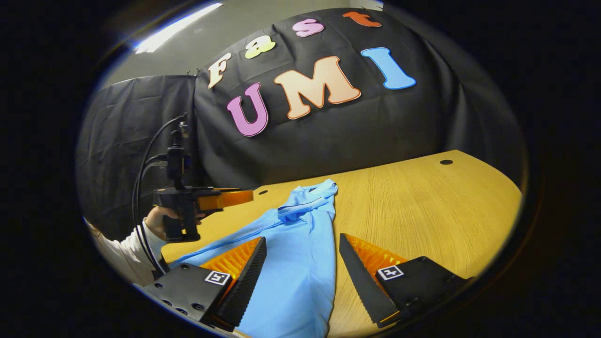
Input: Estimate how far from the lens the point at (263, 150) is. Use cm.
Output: 80.8 centimeters or so.
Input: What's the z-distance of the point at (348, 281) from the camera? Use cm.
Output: Roughly 15.6 centimeters from the viewpoint.
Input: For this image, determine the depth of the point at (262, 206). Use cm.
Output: It's 56.1 centimeters away.
